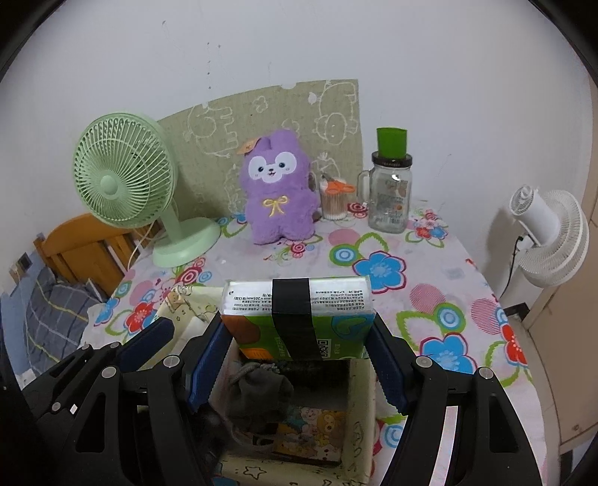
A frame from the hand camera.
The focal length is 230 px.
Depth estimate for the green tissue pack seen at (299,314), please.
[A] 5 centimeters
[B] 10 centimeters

B

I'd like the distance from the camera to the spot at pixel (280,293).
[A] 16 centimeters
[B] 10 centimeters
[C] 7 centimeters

B

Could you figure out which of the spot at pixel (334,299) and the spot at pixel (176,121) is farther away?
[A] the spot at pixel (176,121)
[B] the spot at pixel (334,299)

A

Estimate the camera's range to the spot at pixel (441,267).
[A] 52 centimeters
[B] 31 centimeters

B

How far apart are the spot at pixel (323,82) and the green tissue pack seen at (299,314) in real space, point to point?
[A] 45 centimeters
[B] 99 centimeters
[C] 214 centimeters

A

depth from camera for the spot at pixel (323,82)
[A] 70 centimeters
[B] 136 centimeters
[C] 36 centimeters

C

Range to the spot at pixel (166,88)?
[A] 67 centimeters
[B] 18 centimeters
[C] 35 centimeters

C

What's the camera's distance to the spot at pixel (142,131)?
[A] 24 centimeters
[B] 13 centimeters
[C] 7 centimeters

A

